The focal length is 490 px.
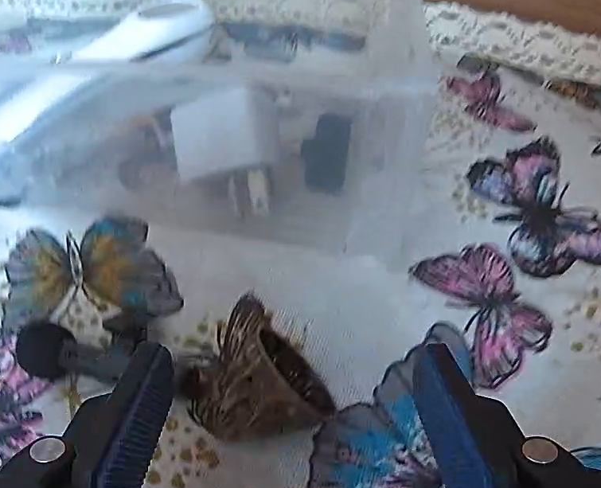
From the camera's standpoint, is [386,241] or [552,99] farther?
[552,99]

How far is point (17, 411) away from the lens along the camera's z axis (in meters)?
0.134

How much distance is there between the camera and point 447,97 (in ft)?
0.789

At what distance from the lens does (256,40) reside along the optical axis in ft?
0.921

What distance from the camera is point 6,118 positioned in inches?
5.85

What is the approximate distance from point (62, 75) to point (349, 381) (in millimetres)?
128

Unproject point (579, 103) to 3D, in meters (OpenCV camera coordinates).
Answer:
(0.164, -0.081, 0.246)

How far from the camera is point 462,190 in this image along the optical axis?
0.196 meters

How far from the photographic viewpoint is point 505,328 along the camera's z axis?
0.510ft

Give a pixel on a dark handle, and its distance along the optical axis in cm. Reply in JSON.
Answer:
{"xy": [104, 361], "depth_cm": 13.6}

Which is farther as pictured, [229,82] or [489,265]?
[489,265]

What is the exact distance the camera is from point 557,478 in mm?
66

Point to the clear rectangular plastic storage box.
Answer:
(384, 217)

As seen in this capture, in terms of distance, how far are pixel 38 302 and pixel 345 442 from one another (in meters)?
0.118

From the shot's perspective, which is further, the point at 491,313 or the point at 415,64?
the point at 491,313

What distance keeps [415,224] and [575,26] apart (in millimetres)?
272

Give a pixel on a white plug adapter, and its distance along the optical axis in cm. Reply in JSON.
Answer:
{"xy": [224, 146], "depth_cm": 14.7}

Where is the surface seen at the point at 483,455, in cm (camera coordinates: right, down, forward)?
(3.1, 3.6, 7.5)

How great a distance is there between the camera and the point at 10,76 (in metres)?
0.131

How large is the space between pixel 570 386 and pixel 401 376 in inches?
2.26
